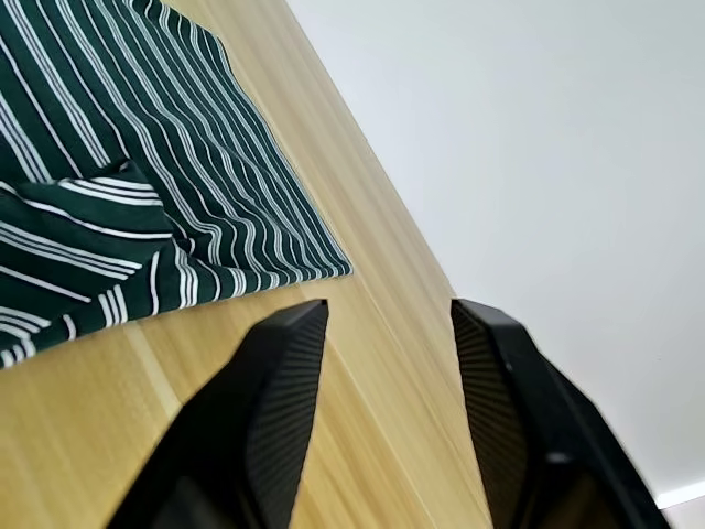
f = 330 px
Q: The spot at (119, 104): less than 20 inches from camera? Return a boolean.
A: true
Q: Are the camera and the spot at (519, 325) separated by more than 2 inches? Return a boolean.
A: true
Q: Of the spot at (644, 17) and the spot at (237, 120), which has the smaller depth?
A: spot at (237, 120)
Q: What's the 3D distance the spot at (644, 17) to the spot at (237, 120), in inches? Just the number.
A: 24.8
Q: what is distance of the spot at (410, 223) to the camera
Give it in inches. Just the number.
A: 26.7
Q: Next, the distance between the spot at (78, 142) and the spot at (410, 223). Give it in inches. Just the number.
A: 22.0
